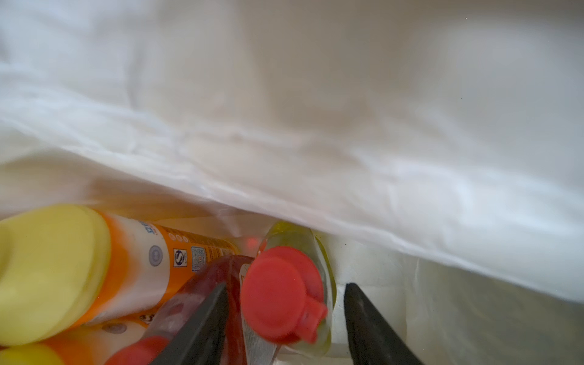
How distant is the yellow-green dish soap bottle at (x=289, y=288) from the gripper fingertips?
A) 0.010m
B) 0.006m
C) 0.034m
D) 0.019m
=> C) 0.034m
